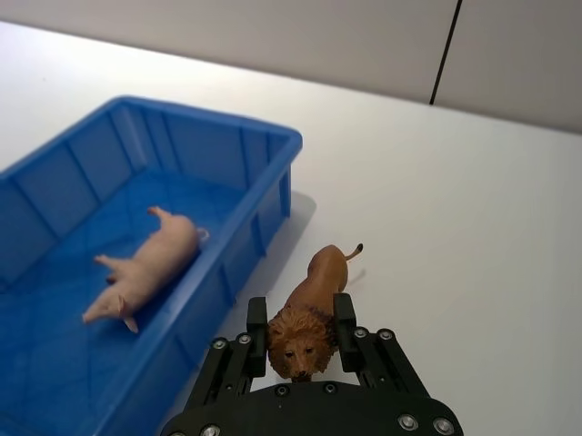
Which lies at a shorter distance from the camera: the surface at (318, 232) or the brown doll near (324, 272)? brown doll near (324, 272)
how far is it the surface at (160, 264) to the brown doll near (324, 272)
Report lengths in inches. Digits only. 4.6
From this vantage point, how far off is the surface at (456, 119)? Report lengths in inches. Digits only. 16.2
